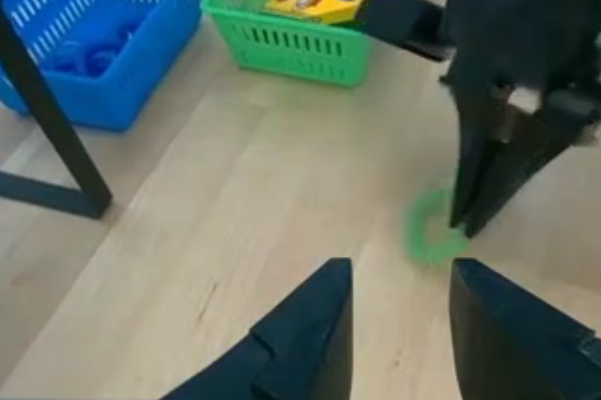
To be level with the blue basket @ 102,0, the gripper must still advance 391 mm.
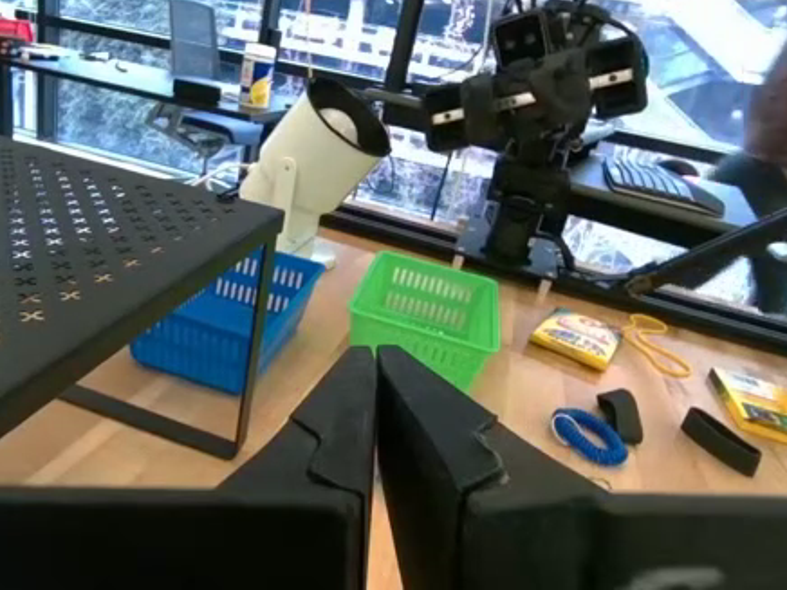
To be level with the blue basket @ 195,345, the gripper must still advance 254 mm.
